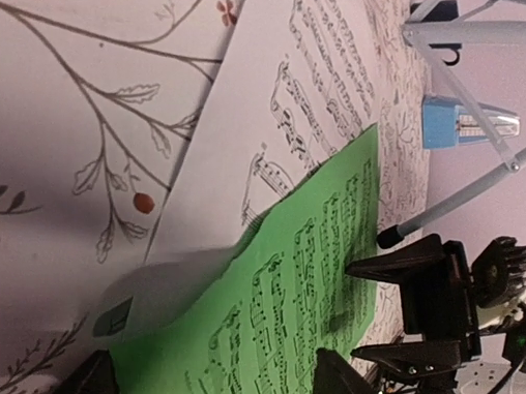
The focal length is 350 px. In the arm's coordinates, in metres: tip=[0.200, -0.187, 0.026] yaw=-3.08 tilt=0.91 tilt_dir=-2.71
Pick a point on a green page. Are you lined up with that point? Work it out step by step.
Green page: at (224, 376)
Where the gripper would land if lowered straight down: (157, 339)
Gap right in the picture ≈ 0.036 m
Gap up in the picture ≈ -0.037 m
Picture right, in the arm's axes = (cos(yaw), sin(yaw)) = (cos(-3.08), sin(-3.08)) = (-0.998, -0.062)
Picture up, in the arm's axes = (-sin(yaw), cos(yaw)) = (0.062, -0.998)
Move = gap right × picture right + gap up × picture up = 0.036 × (-0.998, -0.062) + (-0.037) × (0.062, -0.998) = (-0.038, 0.035) m
New position = tip + move = (0.200, -0.187) + (-0.038, 0.035) = (0.162, -0.152) m
Distance to move = √((-0.038)² + 0.035²) = 0.052 m
Lined up (within 0.02 m)? 0.052 ≥ 0.02, so no
